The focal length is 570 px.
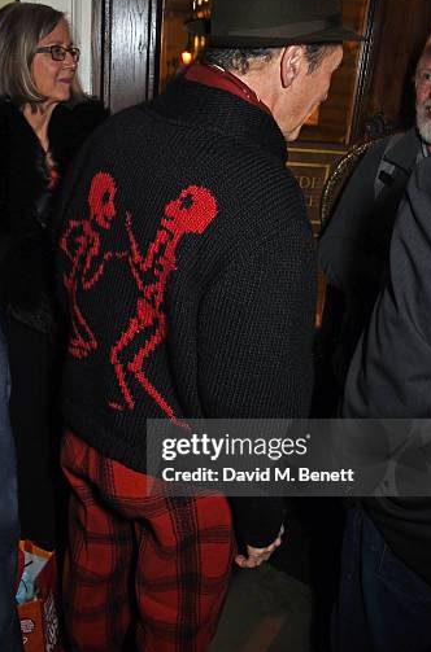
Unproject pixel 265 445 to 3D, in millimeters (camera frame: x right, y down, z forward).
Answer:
(95, 227, 1091)

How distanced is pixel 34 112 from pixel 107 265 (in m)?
1.11

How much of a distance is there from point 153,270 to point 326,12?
628mm

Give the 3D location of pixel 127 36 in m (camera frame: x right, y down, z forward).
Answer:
(-0.32, -1.07, 2.11)

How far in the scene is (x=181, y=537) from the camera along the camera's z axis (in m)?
1.23

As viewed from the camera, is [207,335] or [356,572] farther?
[356,572]

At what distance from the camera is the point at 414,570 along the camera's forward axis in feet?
3.62

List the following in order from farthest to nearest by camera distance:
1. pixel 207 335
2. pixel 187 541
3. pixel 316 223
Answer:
pixel 316 223 → pixel 187 541 → pixel 207 335

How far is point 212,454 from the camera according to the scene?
3.77 ft

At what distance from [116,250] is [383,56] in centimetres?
179

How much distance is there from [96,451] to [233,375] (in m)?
0.42

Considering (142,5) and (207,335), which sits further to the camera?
(142,5)

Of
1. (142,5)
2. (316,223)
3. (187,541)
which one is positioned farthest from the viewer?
(316,223)

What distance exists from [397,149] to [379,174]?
10 cm

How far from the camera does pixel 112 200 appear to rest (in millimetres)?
1053

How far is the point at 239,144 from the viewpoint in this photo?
3.16 feet

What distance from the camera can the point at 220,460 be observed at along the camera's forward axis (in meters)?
1.16

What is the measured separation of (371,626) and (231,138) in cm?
105

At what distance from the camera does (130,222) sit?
1.02 metres

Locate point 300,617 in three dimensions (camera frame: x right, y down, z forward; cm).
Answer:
(29, 101, 198)

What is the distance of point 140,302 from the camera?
1053mm

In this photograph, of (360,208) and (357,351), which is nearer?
(357,351)

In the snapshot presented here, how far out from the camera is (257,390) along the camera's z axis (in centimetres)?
101
